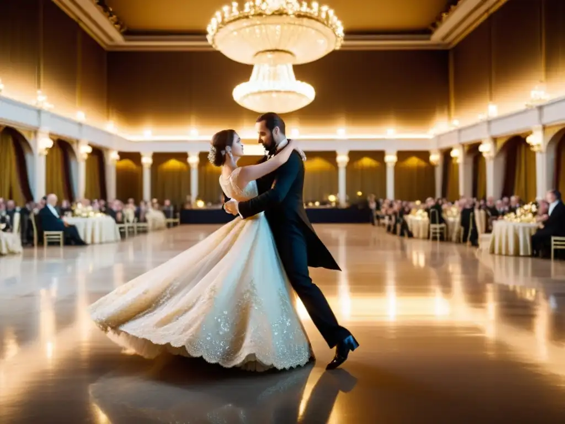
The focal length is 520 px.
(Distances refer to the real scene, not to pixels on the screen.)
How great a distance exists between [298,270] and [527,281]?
4441 mm

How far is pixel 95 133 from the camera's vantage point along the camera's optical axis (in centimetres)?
1834

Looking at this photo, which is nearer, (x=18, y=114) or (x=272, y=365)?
(x=272, y=365)

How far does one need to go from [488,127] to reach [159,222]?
36.8ft

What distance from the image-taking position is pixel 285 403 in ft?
8.13

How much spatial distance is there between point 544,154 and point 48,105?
13.2 metres

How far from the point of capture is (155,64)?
21750 millimetres

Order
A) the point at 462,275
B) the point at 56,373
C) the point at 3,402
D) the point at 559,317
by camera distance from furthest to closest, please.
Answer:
1. the point at 462,275
2. the point at 559,317
3. the point at 56,373
4. the point at 3,402

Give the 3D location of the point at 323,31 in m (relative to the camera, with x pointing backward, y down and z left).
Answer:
(-11.88, -4.12, -0.92)

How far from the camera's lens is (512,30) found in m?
15.6

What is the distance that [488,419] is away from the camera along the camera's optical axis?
2.30m

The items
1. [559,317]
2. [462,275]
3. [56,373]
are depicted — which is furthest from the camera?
[462,275]

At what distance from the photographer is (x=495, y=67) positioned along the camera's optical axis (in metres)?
16.8

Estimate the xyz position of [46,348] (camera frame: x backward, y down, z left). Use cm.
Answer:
(-345, 90, 157)

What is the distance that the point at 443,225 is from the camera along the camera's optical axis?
42.3 feet

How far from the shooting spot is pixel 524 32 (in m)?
14.9

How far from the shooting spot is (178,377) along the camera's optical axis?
9.46 ft

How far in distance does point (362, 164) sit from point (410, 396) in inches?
817

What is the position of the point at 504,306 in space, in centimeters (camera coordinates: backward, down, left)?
(-479, 86, -204)

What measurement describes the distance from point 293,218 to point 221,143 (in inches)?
24.3

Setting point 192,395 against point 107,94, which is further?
point 107,94

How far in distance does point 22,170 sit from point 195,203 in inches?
305

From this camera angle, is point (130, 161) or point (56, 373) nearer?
point (56, 373)
